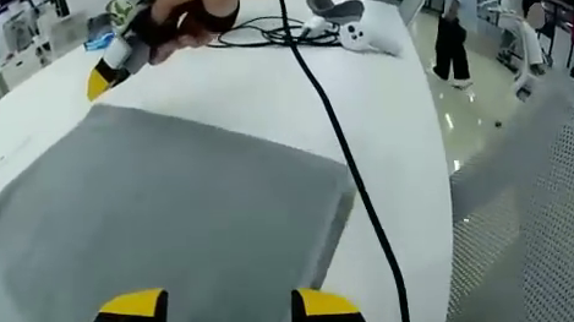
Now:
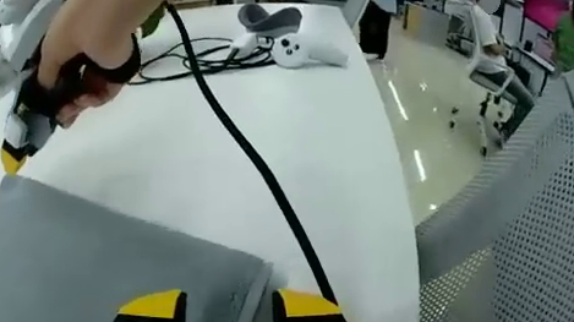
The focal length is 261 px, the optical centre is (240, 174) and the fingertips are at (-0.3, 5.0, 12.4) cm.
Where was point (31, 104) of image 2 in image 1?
[139, 32]
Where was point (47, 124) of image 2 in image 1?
[146, 53]
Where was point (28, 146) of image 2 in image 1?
[123, 70]
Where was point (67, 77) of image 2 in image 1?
[174, 19]
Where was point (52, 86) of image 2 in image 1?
[161, 22]
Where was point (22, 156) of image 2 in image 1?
[113, 79]
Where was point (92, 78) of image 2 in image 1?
[193, 24]
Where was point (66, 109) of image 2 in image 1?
[169, 43]
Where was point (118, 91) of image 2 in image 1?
[210, 40]
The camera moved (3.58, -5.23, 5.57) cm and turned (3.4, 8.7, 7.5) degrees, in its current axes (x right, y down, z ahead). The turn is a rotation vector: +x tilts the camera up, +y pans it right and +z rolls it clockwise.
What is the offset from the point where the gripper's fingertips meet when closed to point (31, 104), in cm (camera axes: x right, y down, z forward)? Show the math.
Same point in image 1: (139, 32)
Lens distortion: too large to triangulate
Estimated depth ≈ 15.6 cm
Right of the camera ≈ -17.1 cm
Down from the camera ≈ -5.7 cm
Offset = (right, down, depth) - fingertips = (-17.1, -5.7, 15.6) - (-0.3, 5.0, 12.4) = (-16.8, -10.7, 3.2) cm
Would closing now pinch that exact spot? no
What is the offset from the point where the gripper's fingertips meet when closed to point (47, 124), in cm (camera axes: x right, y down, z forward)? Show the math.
Same point in image 1: (146, 53)
Lens distortion: too large to triangulate
Estimated depth ≈ 17.9 cm
Right of the camera ≈ -17.0 cm
Down from the camera ≈ -4.4 cm
Offset = (right, down, depth) - fingertips = (-17.0, -4.4, 17.9) - (-0.3, 5.0, 12.4) = (-16.7, -9.4, 5.5) cm
Would closing now pinch that exact spot? no
